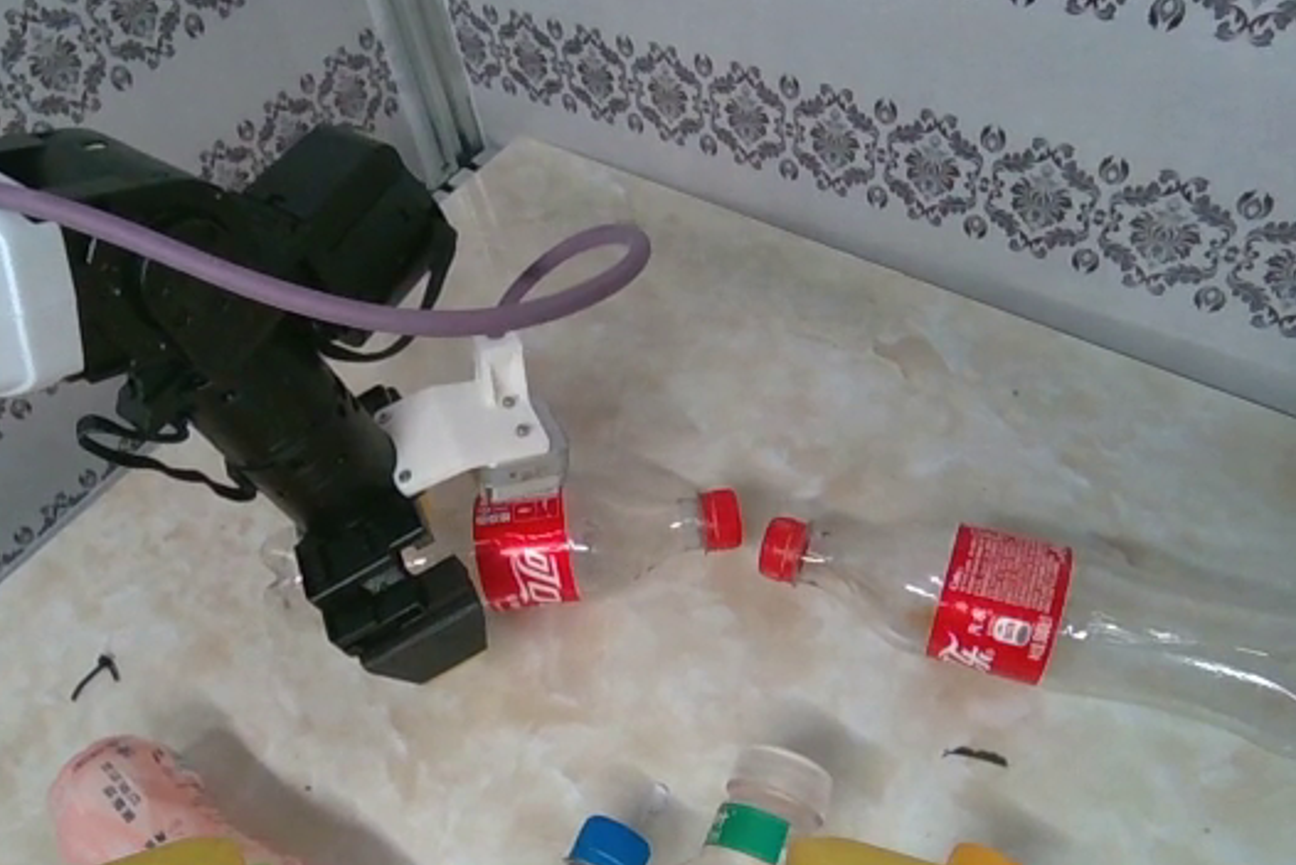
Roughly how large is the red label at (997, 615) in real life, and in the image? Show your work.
Real span ≈ 5.9 cm
Endpoints: (983, 671), (1019, 535)
Span in the image = √((1019 − 983)² + (671 − 535)²) = 141 px
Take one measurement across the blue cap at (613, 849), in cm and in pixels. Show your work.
Real span ≈ 2.8 cm
Endpoints: (581, 834), (643, 864)
Span in the image = √((643 − 581)² + (864 − 834)²) = 69 px
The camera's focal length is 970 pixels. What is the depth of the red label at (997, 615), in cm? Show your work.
Depth = focal length × real span / span in the image = 970 × 5.9 / 141 = 40.6 cm
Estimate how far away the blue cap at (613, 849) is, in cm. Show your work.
Depth = focal length × real span / span in the image = 970 × 2.8 / 69 = 39.4 cm
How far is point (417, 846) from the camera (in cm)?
45.4
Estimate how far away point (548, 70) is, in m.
0.680
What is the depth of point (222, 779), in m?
0.497
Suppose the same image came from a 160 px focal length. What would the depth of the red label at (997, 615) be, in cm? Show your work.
Depth = focal length × real span / span in the image = 160 × 5.9 / 141 = 6.7 cm
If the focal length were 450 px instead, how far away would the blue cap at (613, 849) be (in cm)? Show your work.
Depth = focal length × real span / span in the image = 450 × 2.8 / 69 = 18.3 cm
